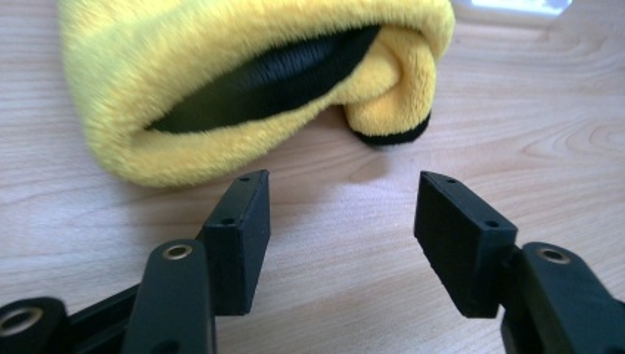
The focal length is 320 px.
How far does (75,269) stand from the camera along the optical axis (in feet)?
0.342

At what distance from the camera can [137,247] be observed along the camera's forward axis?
0.113 meters

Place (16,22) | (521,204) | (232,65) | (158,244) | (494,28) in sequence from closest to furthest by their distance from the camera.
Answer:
(232,65)
(158,244)
(16,22)
(521,204)
(494,28)

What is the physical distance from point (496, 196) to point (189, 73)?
0.546ft

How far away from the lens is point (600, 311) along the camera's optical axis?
50 mm

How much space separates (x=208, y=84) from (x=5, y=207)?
8.3 cm

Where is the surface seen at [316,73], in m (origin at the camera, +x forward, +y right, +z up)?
(0.104, 0.001, 0.034)

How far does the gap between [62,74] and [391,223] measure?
0.160 meters

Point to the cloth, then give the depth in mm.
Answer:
[243, 75], 98 mm

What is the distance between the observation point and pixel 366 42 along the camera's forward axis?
0.111 meters

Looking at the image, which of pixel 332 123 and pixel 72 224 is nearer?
pixel 72 224

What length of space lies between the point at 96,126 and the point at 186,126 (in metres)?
0.025

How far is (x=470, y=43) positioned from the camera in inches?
10.21

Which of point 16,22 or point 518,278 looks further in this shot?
point 16,22

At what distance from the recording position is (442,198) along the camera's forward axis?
8.5cm

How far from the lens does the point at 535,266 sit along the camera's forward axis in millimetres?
60

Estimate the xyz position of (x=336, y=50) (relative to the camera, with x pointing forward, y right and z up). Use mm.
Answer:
(105, 8, 42)

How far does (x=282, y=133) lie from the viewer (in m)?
0.121
